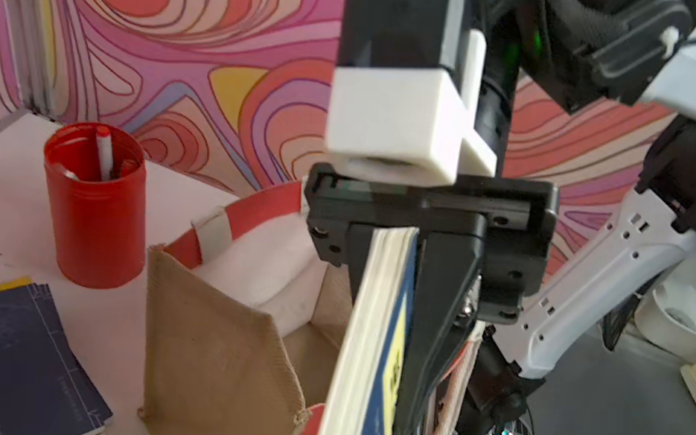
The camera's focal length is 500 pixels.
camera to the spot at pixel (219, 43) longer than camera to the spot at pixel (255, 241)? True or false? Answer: true
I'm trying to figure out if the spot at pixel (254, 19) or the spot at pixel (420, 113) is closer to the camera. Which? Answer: the spot at pixel (420, 113)
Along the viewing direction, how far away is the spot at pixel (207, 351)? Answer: about 393 millimeters
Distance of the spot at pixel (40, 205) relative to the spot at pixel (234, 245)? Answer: about 404 millimeters
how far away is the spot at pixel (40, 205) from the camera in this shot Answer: about 679 millimeters
